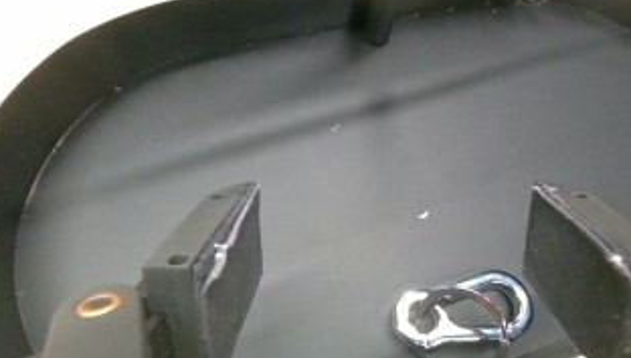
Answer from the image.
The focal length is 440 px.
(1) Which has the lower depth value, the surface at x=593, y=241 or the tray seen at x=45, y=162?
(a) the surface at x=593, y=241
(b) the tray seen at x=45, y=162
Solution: a
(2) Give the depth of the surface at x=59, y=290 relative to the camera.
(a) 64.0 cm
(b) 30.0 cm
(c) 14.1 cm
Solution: c
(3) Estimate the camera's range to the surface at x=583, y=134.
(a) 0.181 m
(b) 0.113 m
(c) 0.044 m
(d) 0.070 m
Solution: a
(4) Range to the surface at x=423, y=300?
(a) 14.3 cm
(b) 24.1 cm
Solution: a
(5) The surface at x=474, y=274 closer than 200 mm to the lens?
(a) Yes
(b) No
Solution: a
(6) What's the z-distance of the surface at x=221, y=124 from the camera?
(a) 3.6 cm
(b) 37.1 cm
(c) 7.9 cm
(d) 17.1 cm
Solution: d
